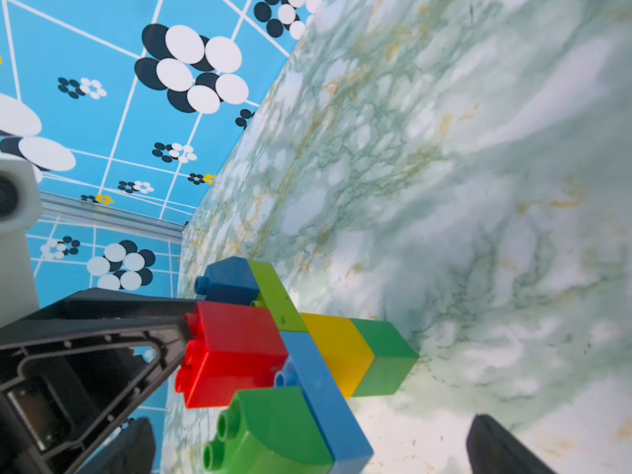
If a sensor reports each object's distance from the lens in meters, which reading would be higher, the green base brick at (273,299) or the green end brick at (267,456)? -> The green base brick
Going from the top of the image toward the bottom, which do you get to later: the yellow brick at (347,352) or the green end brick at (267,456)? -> The green end brick
